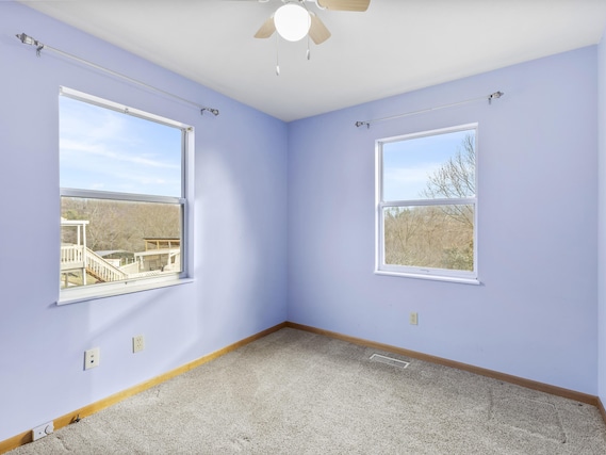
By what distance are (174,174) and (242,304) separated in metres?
1.45

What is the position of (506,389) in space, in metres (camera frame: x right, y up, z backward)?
(1.53, -1.21, -2.26)

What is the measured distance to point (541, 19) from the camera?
182 centimetres

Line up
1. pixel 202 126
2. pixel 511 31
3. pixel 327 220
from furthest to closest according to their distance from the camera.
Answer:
1. pixel 327 220
2. pixel 202 126
3. pixel 511 31

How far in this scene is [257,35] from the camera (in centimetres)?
183

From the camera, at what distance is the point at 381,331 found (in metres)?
3.05

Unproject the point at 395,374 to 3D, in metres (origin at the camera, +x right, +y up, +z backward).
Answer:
(0.78, -1.22, -2.54)

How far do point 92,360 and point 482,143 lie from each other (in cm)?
330

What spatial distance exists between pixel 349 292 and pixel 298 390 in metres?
1.21

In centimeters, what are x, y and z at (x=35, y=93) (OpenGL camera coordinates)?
(-156, 79, -188)

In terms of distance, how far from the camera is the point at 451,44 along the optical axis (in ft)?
6.89

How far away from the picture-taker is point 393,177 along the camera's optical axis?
3.10 m

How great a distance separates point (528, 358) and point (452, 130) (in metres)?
1.95

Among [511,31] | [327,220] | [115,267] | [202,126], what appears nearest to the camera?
[511,31]

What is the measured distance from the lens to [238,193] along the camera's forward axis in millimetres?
3202

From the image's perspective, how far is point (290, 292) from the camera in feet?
12.5

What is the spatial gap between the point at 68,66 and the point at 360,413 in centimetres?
292

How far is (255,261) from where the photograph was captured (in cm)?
341

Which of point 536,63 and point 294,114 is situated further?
point 294,114

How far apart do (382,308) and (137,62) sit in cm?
295

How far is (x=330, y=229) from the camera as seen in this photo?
135 inches

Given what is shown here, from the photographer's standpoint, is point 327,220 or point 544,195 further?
point 327,220
